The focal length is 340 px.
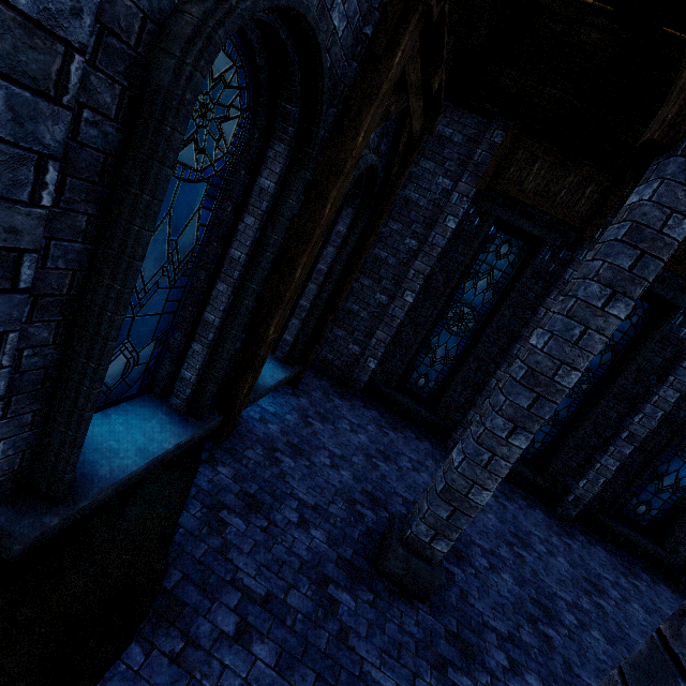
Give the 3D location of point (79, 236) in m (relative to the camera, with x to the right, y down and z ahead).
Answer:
(-1.57, -0.64, 2.05)

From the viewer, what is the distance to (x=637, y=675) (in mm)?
1180

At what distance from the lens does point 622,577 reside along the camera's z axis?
7234 millimetres

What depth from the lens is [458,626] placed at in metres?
4.22

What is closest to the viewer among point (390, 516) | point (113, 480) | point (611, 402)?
point (113, 480)

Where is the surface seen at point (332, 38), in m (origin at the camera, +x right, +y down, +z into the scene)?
(-0.10, -2.85, 3.21)

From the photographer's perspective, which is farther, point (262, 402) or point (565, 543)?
point (565, 543)

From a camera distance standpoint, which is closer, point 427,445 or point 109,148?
point 109,148

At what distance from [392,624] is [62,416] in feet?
12.9

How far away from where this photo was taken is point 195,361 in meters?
4.07

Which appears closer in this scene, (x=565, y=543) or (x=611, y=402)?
(x=565, y=543)

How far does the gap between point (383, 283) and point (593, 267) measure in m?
5.47

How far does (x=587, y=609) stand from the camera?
18.8 ft

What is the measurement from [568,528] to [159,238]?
10080 mm

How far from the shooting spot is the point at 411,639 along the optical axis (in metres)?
3.79

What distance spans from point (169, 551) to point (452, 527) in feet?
10.2

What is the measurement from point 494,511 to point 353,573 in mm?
4302

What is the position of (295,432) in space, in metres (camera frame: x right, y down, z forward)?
(-0.87, 1.64, 6.29)

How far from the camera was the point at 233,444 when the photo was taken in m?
5.23

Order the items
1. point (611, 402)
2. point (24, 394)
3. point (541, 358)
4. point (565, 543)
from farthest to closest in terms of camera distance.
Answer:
point (611, 402)
point (565, 543)
point (541, 358)
point (24, 394)

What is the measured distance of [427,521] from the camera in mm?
4148

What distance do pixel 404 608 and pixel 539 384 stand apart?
3.08m

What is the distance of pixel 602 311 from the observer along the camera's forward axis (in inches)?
132
